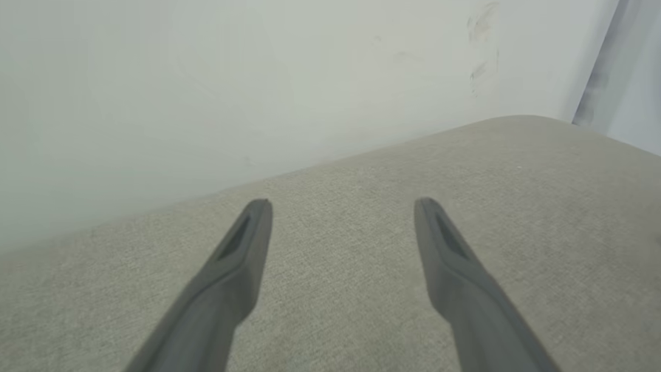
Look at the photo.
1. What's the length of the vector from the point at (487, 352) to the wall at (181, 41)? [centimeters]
44.7 centimeters.
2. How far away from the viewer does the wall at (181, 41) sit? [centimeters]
41.7 centimeters.
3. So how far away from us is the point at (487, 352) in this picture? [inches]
2.5 inches.
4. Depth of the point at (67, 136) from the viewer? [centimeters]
40.1 centimeters.
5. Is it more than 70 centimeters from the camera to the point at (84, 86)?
No.
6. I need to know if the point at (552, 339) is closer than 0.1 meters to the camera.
No.
